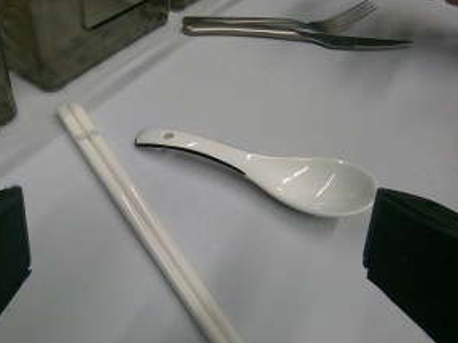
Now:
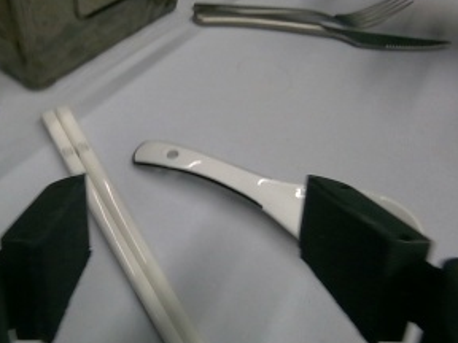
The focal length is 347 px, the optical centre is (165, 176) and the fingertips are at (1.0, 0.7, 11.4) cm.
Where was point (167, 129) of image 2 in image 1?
[164, 117]
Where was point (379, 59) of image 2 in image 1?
[351, 58]
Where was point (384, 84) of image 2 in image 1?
[357, 79]
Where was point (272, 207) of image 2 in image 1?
[257, 176]
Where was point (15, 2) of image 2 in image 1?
[34, 17]
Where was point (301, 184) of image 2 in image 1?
[284, 157]
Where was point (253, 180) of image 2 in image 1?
[242, 155]
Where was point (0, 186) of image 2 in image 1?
[25, 166]
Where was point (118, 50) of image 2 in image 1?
[118, 57]
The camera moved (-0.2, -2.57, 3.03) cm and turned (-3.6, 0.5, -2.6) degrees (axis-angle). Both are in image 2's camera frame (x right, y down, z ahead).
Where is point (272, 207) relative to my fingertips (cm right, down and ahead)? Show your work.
Match in image 1: (257, 176)
Lens distortion: small
With the camera's turn undone = (257, 176) rotated by (3.6, -0.5, 2.6) degrees = (254, 158)
Parallax in y = 158 - 207 = -49 px
Pixels from centre = 158 - 176 = -18 px
Depth = (focal length * move down - pixels from centre * move ahead) / parallax = (347 * (-2.57) - (-18) * 3.03) / (-49) = (-891.79 - (-54.54)) / (-49) = -837.25 / (-49) = 17.1 cm
Right of the camera = (x - centre x) * depth / focal length = (272 - 165) * 17.1 / 347 = 5.3 cm
Down from the camera = (y - centre y) * depth / focal length = (207 - 176) * 17.1 / 347 = 1.5 cm
Offset = (right, down, depth) - fingertips = (5.3, 1.5, 17.1) - (1.0, 0.7, 11.4) = (4.3, 0.8, 5.7) cm
Would closing now pinch that exact spot? no
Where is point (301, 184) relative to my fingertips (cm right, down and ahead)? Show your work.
Match in image 1: (284, 157)
Lens distortion: small
With the camera's turn undone = (284, 157) rotated by (3.6, -0.5, 2.6) degrees = (282, 141)
Parallax in y = 141 - 184 = -43 px
Pixels from centre = 141 - 176 = -35 px
Depth = (focal length * move down - pixels from centre * move ahead) / parallax = (347 * (-2.57) - (-35) * 3.03) / (-43) = (-891.79 - (-106.05)) / (-43) = -785.74 / (-43) = 18.3 cm
Right of the camera = (x - centre x) * depth / focal length = (301 - 165) * 18.3 / 347 = 7.2 cm
Down from the camera = (y - centre y) * depth / focal length = (184 - 176) * 18.3 / 347 = 0.4 cm
Offset = (right, down, depth) - fingertips = (7.2, 0.4, 18.3) - (1.0, 0.7, 11.4) = (6.2, -0.3, 6.9) cm
Would closing now pinch that exact spot? no
